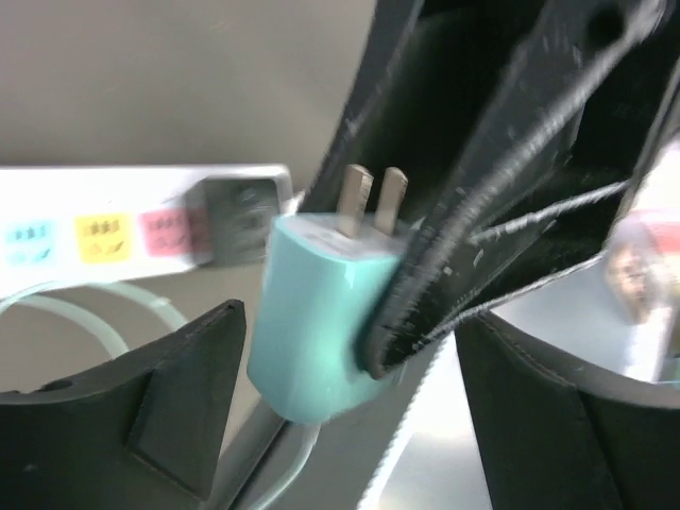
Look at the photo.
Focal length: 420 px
**To crop this photo so the white power strip at (128, 228) stays in but the plug at (313, 308) is cut off, which side should I trim from, right or left?**
right

**If the true camera distance of the white power strip at (128, 228) were mistakenly recorded as the distance of the plug at (313, 308), would the recorded value for the plug at (313, 308) be too low or too high?**
too high

**Sweeping the white power strip at (128, 228) farther from the plug at (313, 308): fingers go on which side of the white power strip at (128, 228), left or right, in the camera view?**
right

**Towing the white power strip at (128, 228) and the plug at (313, 308) away from the lens together, is the white power strip at (128, 228) the trailing one?**
no

